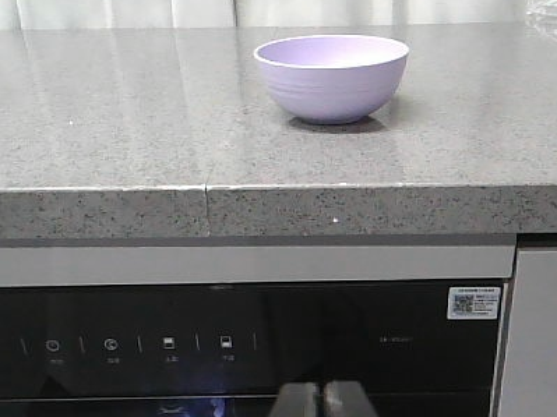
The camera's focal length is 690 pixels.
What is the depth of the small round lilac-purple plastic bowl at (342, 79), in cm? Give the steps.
True size ≈ 11.4 cm
Opposite edges: (264, 79), (399, 79)
Size in the image = 399 − 264 = 135 px
Depth = focal length × true size ÷ size in the image = 690 × 11.4 ÷ 135 = 58.3 cm
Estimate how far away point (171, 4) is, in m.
1.058
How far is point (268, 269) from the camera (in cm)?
54.1
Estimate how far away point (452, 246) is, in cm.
52.9
